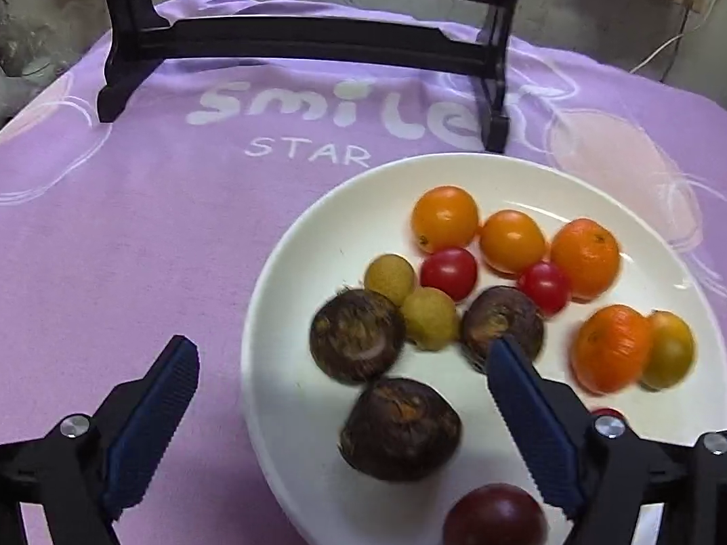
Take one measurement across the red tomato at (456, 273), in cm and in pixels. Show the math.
Physical size ~ 2.8 cm
Endpoints: (425, 259), (476, 282)
Size in the image = sqrt((476 - 425)**2 + (282 - 259)**2) = 56 px
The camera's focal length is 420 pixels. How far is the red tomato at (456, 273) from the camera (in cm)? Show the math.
Distance from the camera = focal length * physical size / size in the image = 420 * 2.8 / 56 = 21.0 cm
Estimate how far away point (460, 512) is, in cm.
11.4
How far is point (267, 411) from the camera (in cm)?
14.8
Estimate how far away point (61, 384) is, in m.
0.169
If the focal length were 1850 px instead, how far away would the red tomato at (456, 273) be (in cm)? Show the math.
Distance from the camera = focal length * physical size / size in the image = 1850 * 2.8 / 56 = 92.5 cm
